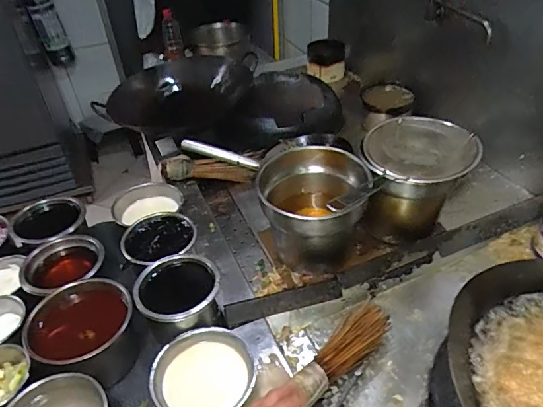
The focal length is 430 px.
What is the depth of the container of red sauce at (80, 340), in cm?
77.7
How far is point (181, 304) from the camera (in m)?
0.779
